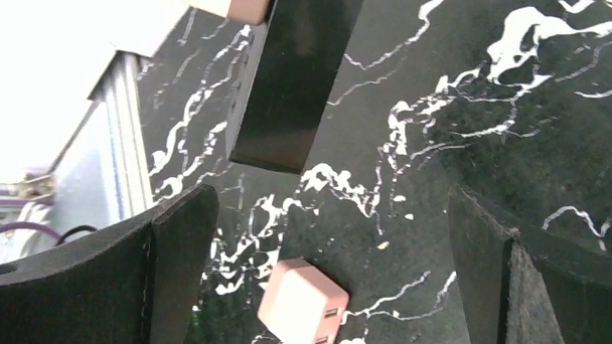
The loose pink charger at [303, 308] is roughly 5.1 cm across.
